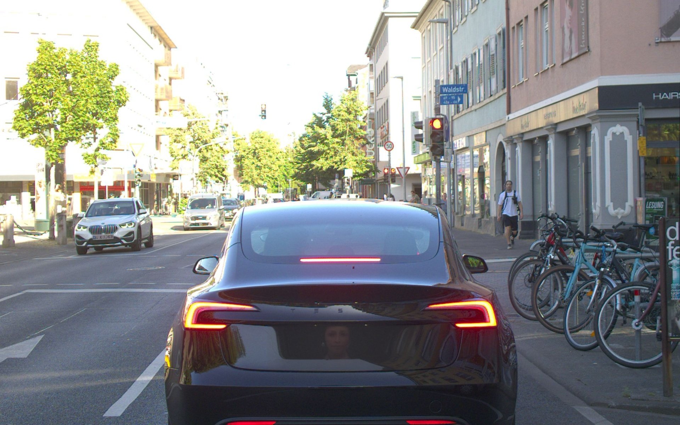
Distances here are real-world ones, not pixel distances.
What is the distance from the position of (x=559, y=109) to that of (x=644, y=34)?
5.98m

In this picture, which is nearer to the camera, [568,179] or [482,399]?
[482,399]

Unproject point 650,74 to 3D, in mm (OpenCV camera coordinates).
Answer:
(6958, -2957, 26976)

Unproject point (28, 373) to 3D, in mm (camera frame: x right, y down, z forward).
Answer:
(-2637, 1399, 10353)

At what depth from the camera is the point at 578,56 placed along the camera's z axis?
3054cm

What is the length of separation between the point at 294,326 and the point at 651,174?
74.4 ft

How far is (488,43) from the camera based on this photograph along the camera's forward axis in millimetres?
46797

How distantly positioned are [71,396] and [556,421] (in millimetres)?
3612

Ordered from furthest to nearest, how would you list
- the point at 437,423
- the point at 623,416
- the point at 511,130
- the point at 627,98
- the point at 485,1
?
the point at 485,1, the point at 511,130, the point at 627,98, the point at 623,416, the point at 437,423

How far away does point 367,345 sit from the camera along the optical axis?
5.76 meters

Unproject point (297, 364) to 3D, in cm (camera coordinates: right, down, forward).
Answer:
(-19, 73, 570)

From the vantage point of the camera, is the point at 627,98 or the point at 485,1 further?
the point at 485,1

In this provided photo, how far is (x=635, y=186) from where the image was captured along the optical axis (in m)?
27.0

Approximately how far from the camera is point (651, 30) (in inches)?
1061

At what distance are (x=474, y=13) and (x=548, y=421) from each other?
44202 mm

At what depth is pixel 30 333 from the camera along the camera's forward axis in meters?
13.4

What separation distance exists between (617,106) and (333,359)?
22594 mm

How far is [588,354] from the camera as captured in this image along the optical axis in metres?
11.1

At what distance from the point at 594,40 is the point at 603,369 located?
64.7 ft

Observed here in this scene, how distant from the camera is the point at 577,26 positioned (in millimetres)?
30575

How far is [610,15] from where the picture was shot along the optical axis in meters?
27.3

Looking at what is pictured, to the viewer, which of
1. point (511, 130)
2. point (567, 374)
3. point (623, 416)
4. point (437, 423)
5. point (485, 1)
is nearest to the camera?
point (437, 423)

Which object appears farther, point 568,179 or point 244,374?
point 568,179
